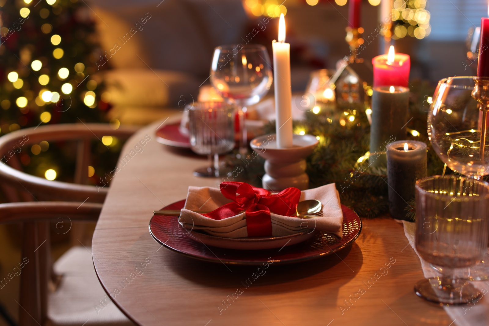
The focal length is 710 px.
Give your best guess for how wide the white taper candle located at (282, 88) is.
1: 1.5in 2: 2.6in 3: 4.4in 4: 0.9in
4

What's the z-distance of the gold spoon from the camera?
1: 23.9in 2: 37.2in
2

Tell me how far it is between the white taper candle located at (282, 88) and the gold spoon located at (299, 211).
1: 15.9in 2: 10.9in 3: 23.2in 4: 7.5in
4

Along the viewing direction, how far away is the beige linen napkin located at (278, 221)?
1: 72.3in 2: 34.2in
2

How much length does the gold spoon have?
1: 29.2in 2: 53.0in 3: 8.9in 4: 16.1in
3

